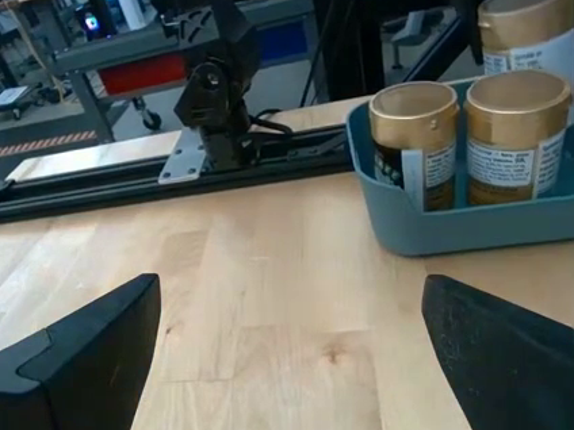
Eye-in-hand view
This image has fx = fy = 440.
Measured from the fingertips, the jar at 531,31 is 28 centimetres away.
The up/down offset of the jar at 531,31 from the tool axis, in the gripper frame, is 8 centimetres up.
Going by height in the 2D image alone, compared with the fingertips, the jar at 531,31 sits higher.
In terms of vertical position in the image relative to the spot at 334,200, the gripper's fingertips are further down.
